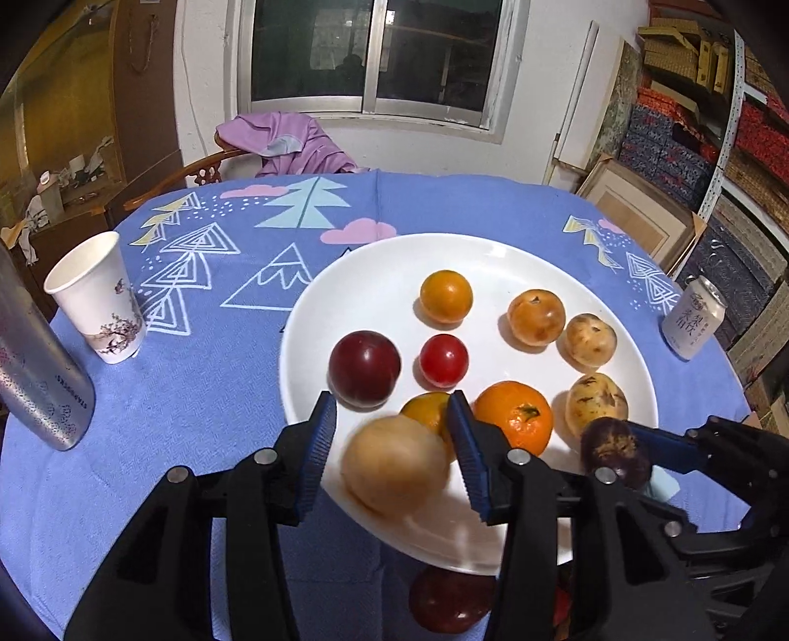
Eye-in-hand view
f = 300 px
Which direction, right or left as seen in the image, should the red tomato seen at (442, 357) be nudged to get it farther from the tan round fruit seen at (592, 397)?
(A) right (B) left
B

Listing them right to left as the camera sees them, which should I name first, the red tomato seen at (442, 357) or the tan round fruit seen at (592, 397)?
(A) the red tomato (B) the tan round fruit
B

